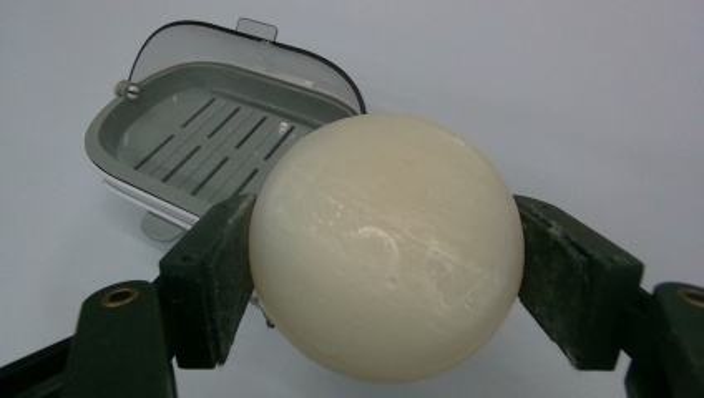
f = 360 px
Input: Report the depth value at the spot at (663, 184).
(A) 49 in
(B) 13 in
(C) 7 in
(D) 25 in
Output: C
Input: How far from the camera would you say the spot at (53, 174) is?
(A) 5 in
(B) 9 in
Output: B
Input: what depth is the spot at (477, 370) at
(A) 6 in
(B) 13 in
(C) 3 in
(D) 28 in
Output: A
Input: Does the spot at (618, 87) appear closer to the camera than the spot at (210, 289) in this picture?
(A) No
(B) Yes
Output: A
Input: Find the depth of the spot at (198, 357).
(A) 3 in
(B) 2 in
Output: A
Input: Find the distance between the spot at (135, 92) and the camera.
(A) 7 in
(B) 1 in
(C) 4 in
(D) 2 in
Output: A
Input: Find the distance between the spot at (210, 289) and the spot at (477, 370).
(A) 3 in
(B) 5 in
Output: B
